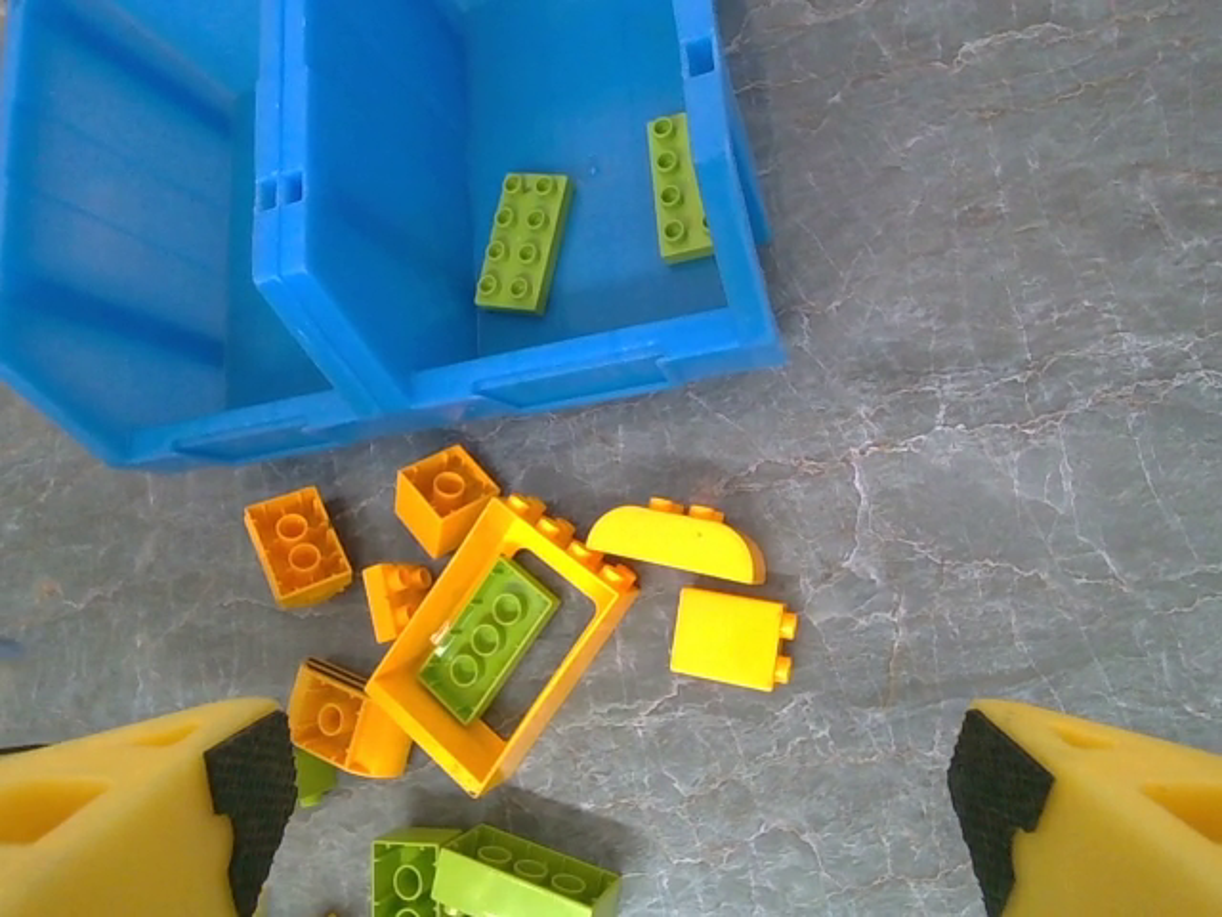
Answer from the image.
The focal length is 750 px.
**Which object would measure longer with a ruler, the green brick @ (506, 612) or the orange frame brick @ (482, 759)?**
orange frame brick

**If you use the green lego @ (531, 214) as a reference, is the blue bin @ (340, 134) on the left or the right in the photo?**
left

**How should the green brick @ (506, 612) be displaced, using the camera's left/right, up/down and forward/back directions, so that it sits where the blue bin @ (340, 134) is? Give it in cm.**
left by 5.6, up by 18.4, back by 3.8

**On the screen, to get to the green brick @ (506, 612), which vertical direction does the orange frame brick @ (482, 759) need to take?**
up

